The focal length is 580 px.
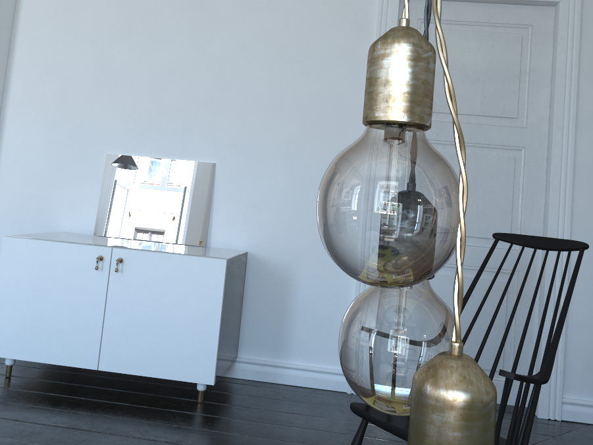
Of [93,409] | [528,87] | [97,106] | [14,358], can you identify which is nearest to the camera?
[93,409]

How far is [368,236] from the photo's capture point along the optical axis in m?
0.27

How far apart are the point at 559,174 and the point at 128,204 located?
8.32ft

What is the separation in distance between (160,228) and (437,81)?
6.17 feet

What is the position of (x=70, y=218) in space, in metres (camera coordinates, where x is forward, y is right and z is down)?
(3.63, -1.40, -0.02)

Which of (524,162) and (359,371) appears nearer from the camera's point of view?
(359,371)

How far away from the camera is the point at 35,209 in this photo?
365cm

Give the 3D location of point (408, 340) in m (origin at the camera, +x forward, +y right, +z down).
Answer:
(0.33, 0.06, 0.06)

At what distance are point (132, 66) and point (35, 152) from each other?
82 cm

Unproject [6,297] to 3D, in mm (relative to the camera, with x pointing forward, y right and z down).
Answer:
(3084, -1500, 382)

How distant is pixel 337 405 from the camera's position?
3.23 m

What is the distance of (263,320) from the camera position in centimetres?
351

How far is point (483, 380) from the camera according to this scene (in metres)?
0.25

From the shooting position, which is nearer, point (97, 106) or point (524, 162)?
point (524, 162)

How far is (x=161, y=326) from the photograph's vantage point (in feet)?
9.83

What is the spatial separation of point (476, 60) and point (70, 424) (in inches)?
112

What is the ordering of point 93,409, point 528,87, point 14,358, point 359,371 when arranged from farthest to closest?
point 528,87
point 14,358
point 93,409
point 359,371

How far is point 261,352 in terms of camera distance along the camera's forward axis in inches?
138

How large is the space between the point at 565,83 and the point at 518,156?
1.61ft

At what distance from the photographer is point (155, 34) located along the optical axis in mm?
3541

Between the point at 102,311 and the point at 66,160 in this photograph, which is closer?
the point at 102,311

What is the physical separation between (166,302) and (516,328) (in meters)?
1.96

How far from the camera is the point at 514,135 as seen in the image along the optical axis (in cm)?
337
